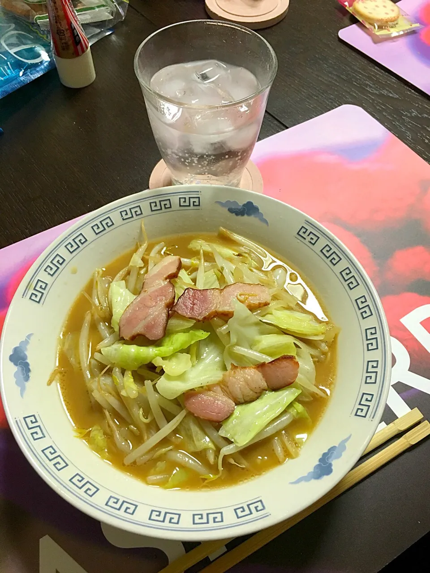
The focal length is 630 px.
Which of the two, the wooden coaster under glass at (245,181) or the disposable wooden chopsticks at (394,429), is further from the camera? the wooden coaster under glass
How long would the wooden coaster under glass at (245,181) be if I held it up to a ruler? around 8.5 cm
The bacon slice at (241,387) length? around 6.4 cm
